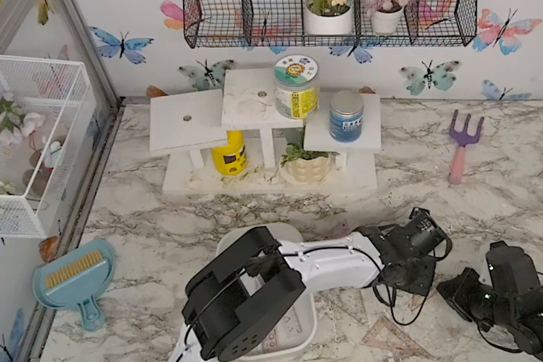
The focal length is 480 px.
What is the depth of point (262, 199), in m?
1.05
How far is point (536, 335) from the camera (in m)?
0.65
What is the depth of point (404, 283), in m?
0.81
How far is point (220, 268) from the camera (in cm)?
54.9
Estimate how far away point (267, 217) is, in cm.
102.5
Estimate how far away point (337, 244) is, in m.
0.64
